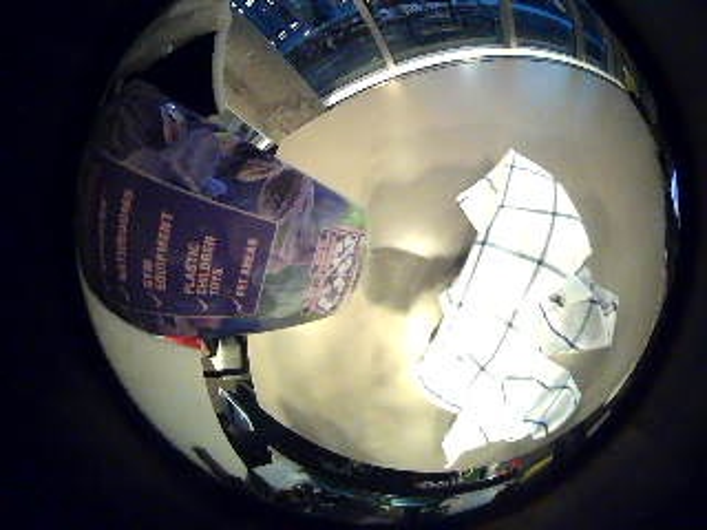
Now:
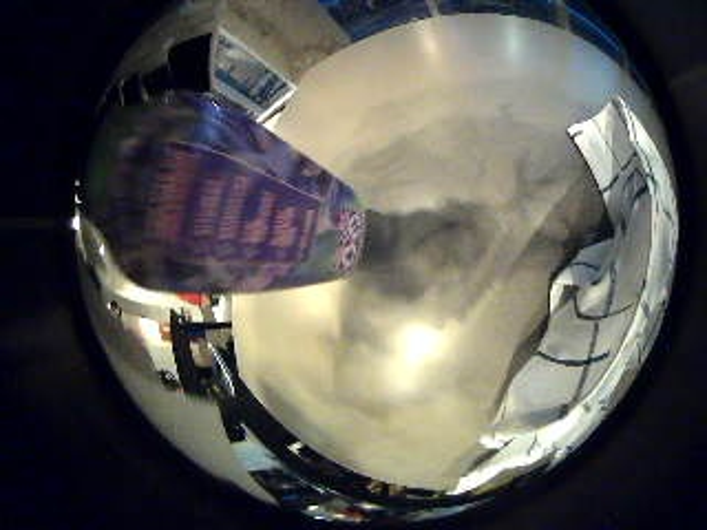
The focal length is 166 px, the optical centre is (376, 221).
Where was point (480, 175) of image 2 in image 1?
[396, 243]
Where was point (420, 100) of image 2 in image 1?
[364, 190]
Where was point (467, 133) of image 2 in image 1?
[389, 216]
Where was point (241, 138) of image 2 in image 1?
moved
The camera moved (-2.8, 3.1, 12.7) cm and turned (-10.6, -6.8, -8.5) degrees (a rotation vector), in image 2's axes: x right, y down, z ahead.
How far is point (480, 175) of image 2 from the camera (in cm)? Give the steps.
In image 1: (396, 243)
Lens distortion: too large to triangulate
Estimated depth ~ 12.2 cm
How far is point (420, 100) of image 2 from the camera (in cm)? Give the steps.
In image 1: (364, 190)
Lens distortion: too large to triangulate
Estimated depth ~ 17.0 cm
